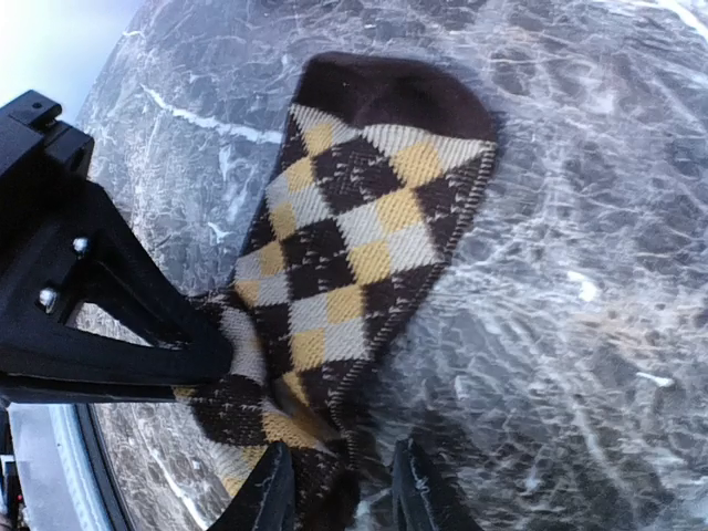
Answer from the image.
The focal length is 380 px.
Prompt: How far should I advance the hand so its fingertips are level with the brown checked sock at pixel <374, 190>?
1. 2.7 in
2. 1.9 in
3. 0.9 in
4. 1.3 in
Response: 2. 1.9 in

